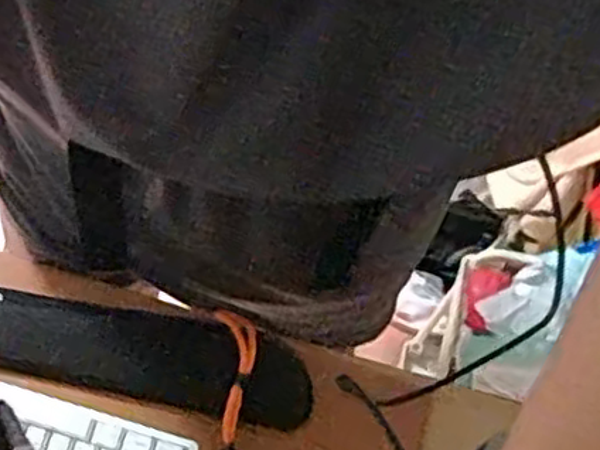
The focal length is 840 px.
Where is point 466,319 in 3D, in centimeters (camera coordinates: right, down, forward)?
(17.3, 10.7, 97.4)

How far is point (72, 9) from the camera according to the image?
321mm

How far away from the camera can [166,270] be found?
62.3cm

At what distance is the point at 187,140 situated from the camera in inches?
15.08

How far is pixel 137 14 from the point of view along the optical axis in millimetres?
319

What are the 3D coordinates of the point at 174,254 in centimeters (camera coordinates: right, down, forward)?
(-9.0, 2.1, 60.2)

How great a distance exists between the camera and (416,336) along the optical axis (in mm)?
1187

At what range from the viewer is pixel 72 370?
2.105ft

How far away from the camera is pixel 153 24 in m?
0.32

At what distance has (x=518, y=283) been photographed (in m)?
0.97

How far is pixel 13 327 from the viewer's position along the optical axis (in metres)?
0.63
